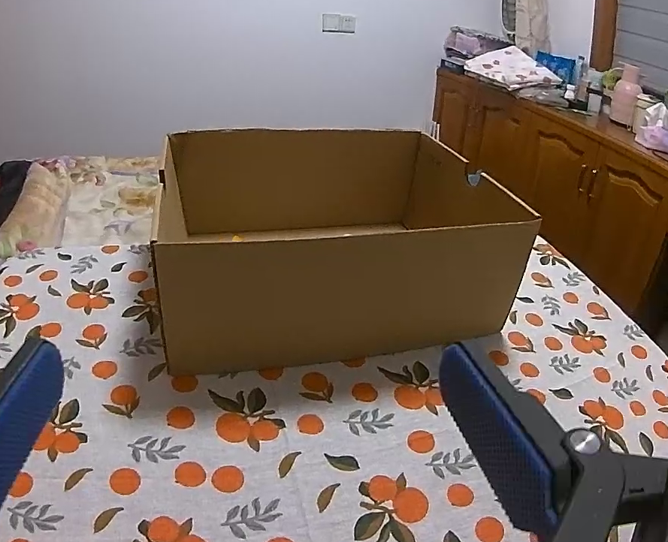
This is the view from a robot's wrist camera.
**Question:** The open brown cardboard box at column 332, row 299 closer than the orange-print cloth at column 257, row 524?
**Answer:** no

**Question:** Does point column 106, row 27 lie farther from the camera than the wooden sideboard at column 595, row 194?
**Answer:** yes

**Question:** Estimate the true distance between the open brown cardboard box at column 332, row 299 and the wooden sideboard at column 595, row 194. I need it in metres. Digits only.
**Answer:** 1.5

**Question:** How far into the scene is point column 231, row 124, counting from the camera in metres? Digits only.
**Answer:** 2.1

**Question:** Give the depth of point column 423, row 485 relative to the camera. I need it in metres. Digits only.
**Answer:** 0.3

